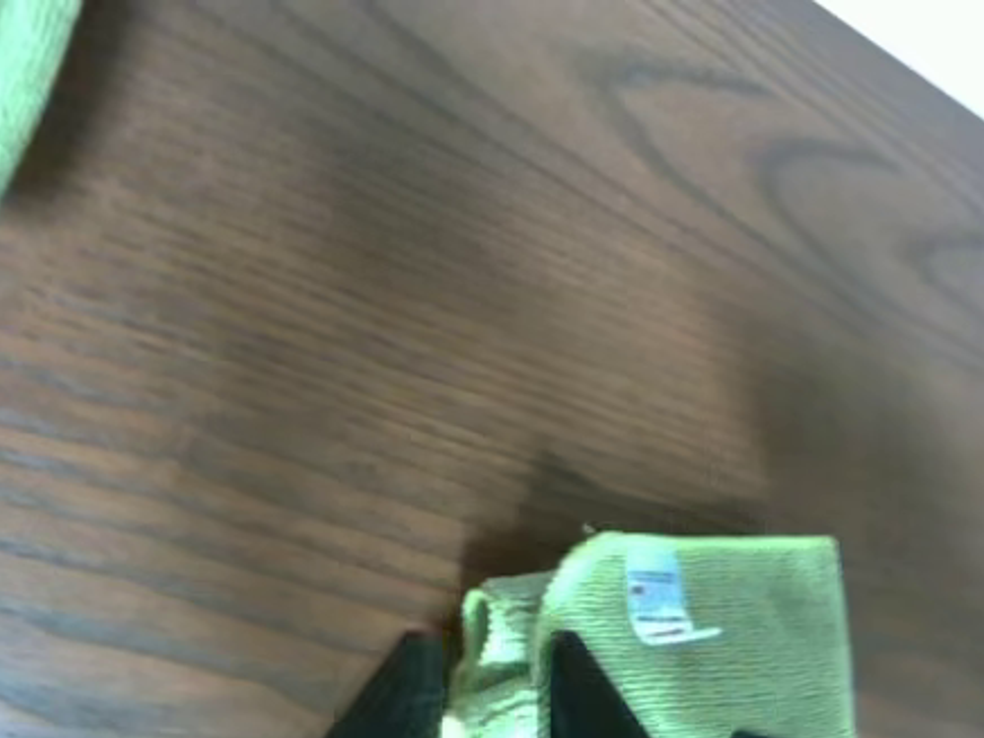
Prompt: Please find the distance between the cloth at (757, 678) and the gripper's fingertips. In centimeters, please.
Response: Estimated at 17.1 centimeters.

